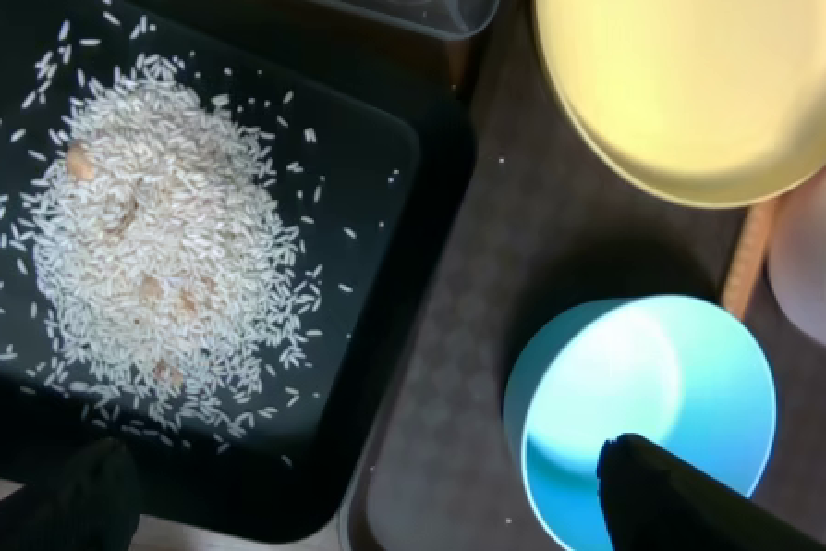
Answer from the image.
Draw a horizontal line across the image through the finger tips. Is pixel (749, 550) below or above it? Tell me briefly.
Pixel (749, 550) appears below the finger tips in the image.
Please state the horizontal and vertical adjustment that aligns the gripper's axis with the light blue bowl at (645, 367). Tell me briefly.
Shift 14 cm to the right and 11 cm down.
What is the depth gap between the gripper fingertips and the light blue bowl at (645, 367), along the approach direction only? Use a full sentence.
In the gripper's forward direction, the gap from the tips to the light blue bowl at (645, 367) measures 17 cm.
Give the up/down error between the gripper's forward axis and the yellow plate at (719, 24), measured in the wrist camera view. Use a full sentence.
In the wrist camera image, the vertical offset of the yellow plate at (719, 24) from the gripper's pointing line is 5 cm up.
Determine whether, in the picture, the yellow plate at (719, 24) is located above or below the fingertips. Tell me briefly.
In the picture, the yellow plate at (719, 24) is above the fingertips.
